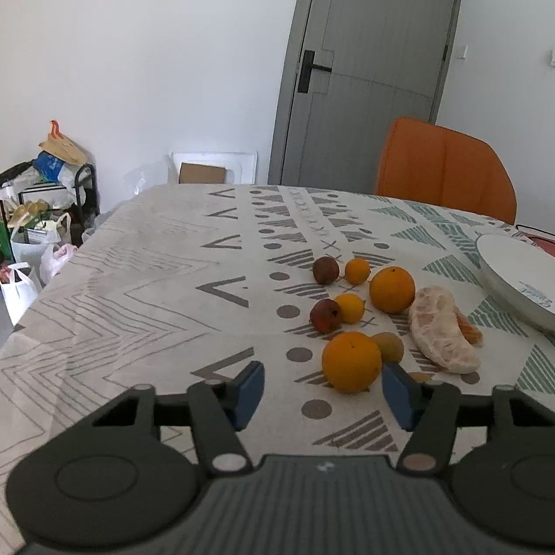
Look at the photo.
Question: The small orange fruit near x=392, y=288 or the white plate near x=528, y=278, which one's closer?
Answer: Pretty sure it's the small orange fruit.

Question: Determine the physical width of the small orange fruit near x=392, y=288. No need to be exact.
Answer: 4 cm

